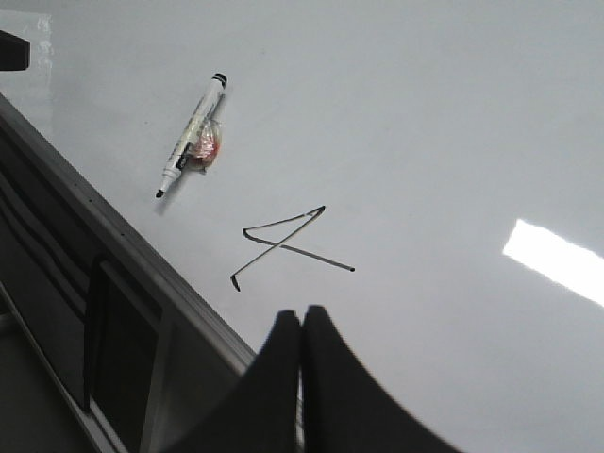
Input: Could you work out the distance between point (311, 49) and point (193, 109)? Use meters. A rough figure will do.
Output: 0.13 meters.
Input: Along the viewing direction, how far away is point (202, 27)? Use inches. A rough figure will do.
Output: 21 inches.
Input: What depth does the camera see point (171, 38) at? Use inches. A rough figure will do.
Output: 21 inches.
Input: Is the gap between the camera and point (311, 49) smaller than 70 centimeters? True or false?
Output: True.
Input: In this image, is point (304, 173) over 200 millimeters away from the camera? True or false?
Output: True.
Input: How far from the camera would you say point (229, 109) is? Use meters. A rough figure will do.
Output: 0.46 meters.
